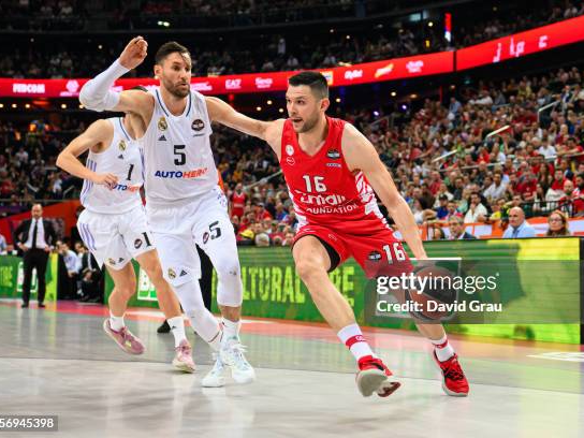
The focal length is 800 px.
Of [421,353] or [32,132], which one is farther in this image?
[32,132]

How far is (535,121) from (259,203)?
782 centimetres

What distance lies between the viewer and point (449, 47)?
31497mm

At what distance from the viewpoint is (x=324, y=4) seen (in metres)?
38.3

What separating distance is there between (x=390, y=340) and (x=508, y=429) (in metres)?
5.40

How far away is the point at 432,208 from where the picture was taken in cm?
1529

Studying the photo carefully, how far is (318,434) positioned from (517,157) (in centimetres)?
1393

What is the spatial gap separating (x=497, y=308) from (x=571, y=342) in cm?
107

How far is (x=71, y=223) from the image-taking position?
32.6m

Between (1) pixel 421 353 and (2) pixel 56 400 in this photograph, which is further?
(1) pixel 421 353

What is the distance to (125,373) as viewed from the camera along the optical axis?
6049 mm

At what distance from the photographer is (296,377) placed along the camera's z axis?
19.3ft

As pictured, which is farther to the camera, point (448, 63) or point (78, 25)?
point (78, 25)

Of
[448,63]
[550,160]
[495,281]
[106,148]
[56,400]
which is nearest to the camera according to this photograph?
[56,400]

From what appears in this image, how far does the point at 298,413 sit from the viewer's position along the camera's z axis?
4.32m

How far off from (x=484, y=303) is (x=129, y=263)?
4.72 m

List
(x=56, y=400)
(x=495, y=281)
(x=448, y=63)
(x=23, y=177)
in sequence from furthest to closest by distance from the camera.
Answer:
1. (x=23, y=177)
2. (x=448, y=63)
3. (x=495, y=281)
4. (x=56, y=400)

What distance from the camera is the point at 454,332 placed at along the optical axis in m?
10.3

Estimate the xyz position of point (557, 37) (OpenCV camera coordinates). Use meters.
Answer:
(8.62, -5.90, 25.68)

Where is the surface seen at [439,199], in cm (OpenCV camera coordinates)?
(289, -39, 1556)

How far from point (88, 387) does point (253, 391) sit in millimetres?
1099

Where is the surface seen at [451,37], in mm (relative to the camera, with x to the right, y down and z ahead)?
(6835, -7801, 34019)

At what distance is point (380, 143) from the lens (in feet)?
93.1
